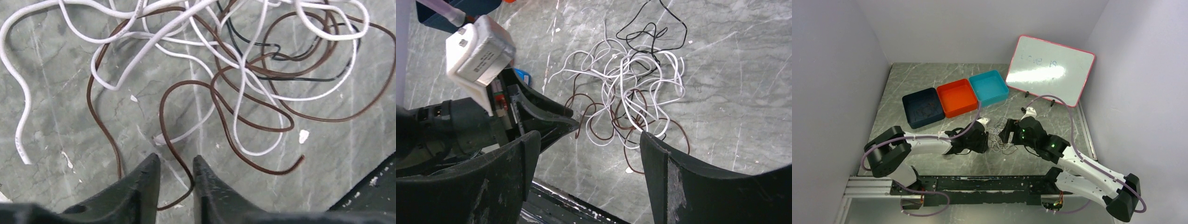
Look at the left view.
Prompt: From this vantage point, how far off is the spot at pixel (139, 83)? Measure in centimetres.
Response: 15.2cm

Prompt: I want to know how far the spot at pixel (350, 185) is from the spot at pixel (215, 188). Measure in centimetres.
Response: 18.3cm

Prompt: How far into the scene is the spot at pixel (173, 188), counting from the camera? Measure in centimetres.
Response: 16.9cm

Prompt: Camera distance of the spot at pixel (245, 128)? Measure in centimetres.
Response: 18.2cm

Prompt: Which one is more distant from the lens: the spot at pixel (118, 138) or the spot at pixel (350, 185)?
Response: The spot at pixel (350, 185)

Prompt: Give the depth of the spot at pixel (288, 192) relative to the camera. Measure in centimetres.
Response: 20.5cm

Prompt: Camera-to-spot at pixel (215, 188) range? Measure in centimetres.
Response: 9.7cm

